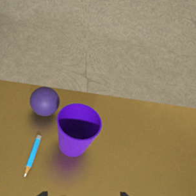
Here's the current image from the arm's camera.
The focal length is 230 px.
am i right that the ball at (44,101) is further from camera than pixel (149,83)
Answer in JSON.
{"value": false}
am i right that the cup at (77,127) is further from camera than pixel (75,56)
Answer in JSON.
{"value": false}
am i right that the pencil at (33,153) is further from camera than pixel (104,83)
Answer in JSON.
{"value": false}
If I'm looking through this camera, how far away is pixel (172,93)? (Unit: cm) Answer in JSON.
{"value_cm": 205.9}
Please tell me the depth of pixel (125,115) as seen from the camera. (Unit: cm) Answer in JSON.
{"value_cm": 60.6}
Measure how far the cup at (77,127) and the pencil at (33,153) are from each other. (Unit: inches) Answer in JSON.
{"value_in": 4.3}
